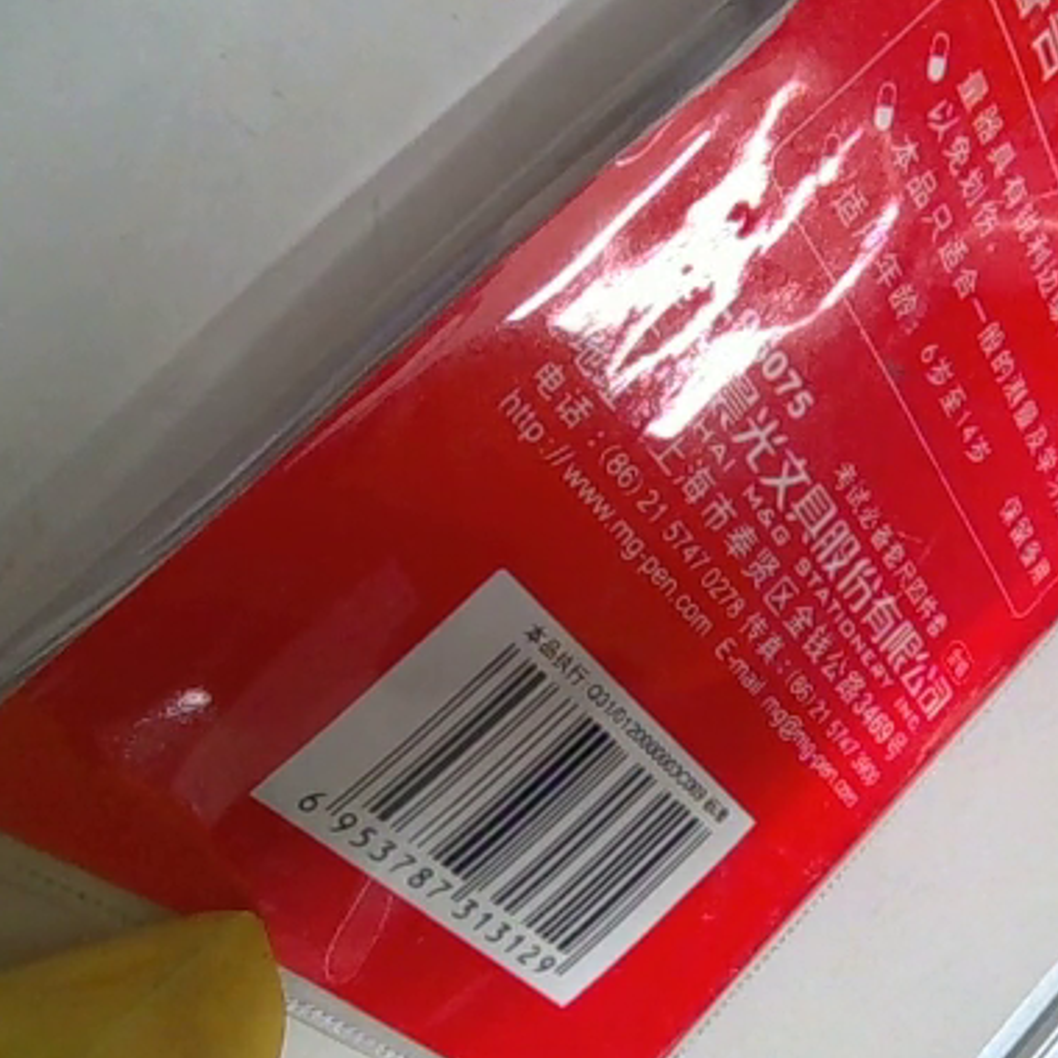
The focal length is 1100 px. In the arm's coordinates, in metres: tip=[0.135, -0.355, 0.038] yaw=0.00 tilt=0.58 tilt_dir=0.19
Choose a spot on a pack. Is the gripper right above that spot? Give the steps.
Pack: pixel (722, 499)
Spot straight below the gripper: (634, 877)
Gap right in the image ≈ 0.010 m
Gap up in the image ≈ 0.036 m
Image right, in the arm's axes = (cos(yaw), sin(yaw)) = (cos(0.00), sin(0.00)) = (1.000, 0.000)
Image up, in the arm's axes = (-sin(yaw), cos(yaw)) = (0.000, 1.000)
Move = gap right · image right + gap up · image up = 0.010 · (1.000, 0.000) + 0.036 · (0.000, 1.000) = (0.010, 0.036) m
Target = tip + move = (0.135, -0.355) + (0.010, 0.036) = (0.145, -0.319) m
Distance to move = √(0.010² + 0.036²) = 0.037 m
Lined up (within 0.02 m)? 0.037 ≥ 0.02, so no
